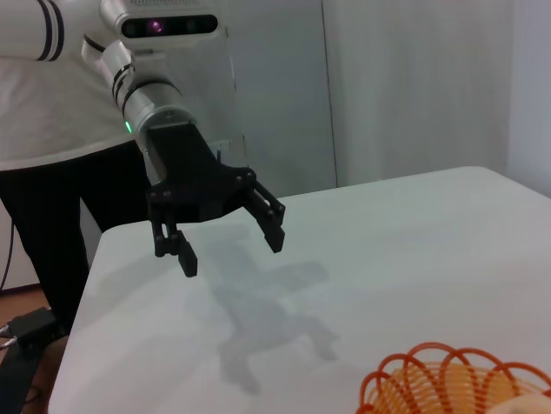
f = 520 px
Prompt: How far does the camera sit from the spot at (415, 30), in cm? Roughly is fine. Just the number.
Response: 107

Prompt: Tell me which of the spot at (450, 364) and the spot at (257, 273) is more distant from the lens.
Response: spot at (257, 273)

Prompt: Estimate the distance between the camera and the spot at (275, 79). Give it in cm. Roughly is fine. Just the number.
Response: 167

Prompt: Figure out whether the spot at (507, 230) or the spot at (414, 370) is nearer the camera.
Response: spot at (414, 370)

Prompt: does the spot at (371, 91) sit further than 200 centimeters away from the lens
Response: No

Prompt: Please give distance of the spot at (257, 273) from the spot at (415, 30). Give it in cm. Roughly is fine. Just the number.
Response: 71

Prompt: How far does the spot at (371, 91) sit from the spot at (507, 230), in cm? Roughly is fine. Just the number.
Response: 80

